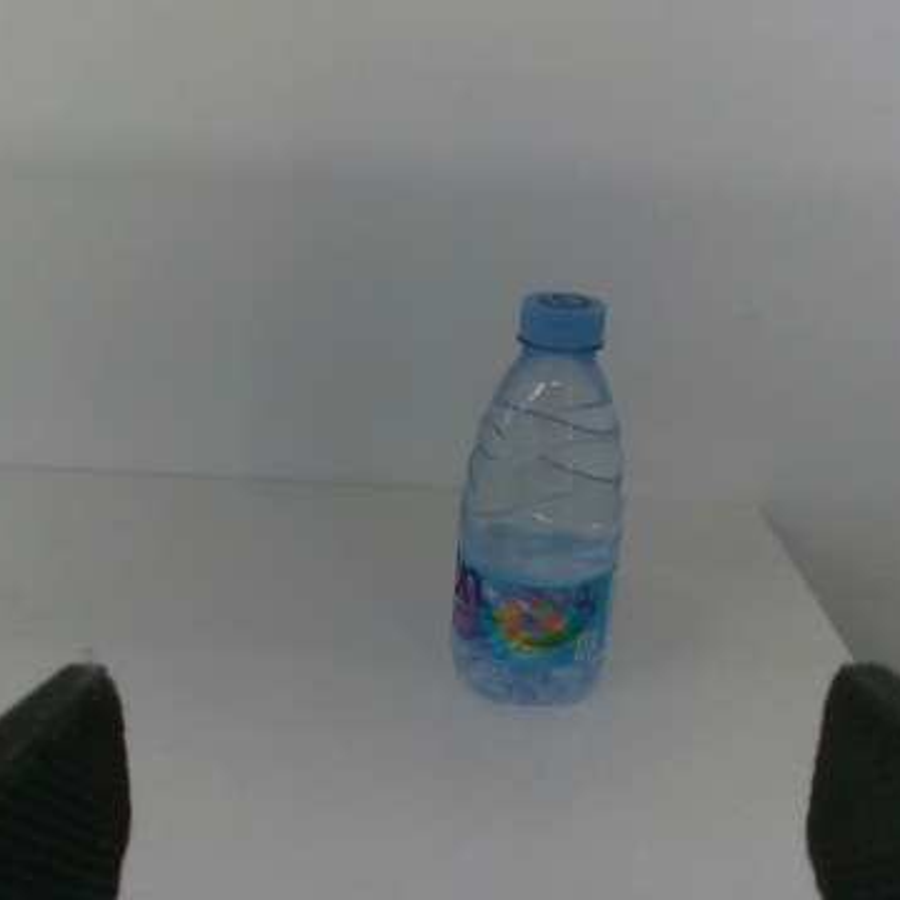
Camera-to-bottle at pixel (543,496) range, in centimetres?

43.5 centimeters.

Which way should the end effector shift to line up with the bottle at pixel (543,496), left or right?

Right.

